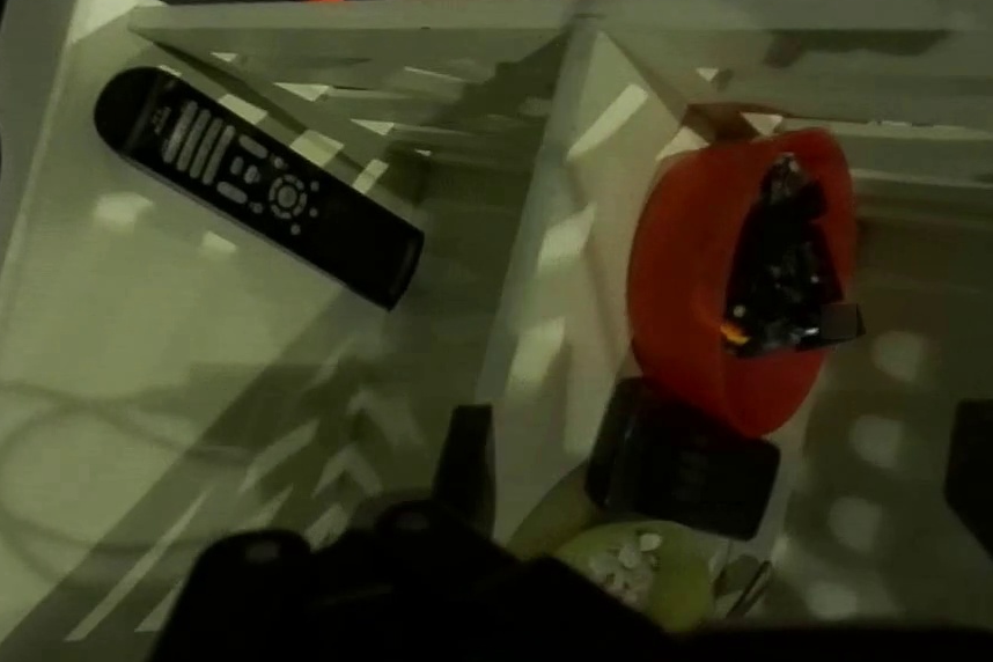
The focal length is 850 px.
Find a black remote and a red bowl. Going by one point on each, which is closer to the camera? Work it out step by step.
Black remote: at (171, 130), depth ≈ 45.1 cm
Red bowl: at (748, 390), depth ≈ 32.0 cm
Depths: 32.0 < 45.1
Closer to the camera: red bowl
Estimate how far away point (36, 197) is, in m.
0.433
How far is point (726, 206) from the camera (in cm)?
28.9
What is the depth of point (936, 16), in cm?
21.3
